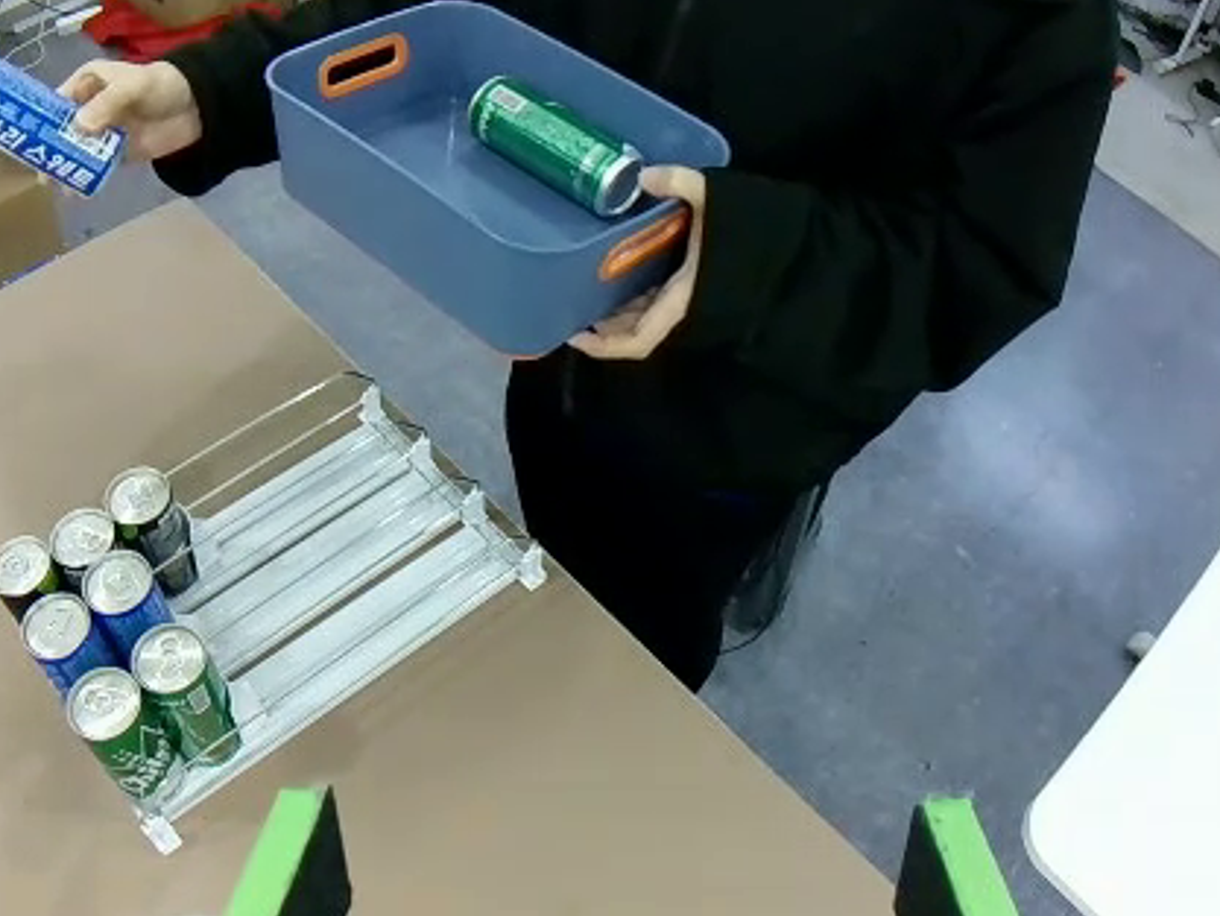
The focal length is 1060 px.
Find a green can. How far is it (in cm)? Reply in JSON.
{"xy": [528, 127], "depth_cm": 68.9}
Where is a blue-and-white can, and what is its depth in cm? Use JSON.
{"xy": [1, 103], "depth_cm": 61.7}
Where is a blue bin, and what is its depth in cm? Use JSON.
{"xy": [487, 250], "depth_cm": 57.4}
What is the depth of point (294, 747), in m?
0.765
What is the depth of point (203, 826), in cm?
72.1
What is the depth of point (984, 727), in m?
1.820
